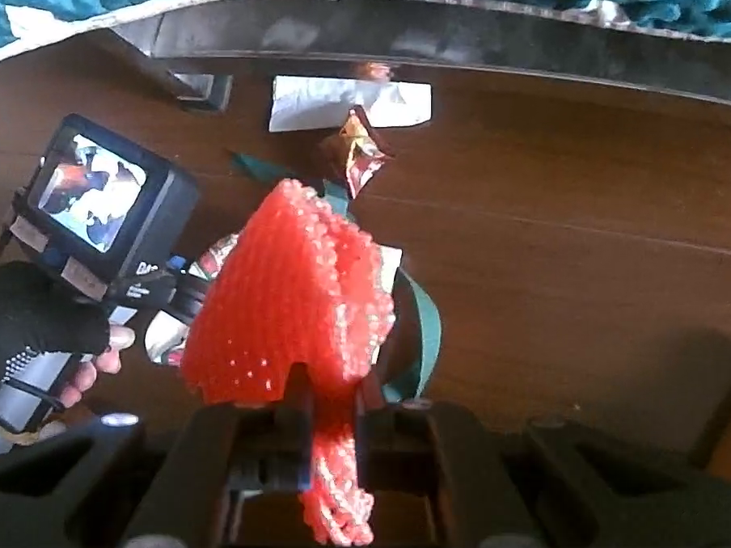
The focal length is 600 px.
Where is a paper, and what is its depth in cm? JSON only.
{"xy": [301, 101], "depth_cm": 46.2}
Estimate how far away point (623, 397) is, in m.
0.369
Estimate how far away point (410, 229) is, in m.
0.431
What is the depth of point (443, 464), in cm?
7.6
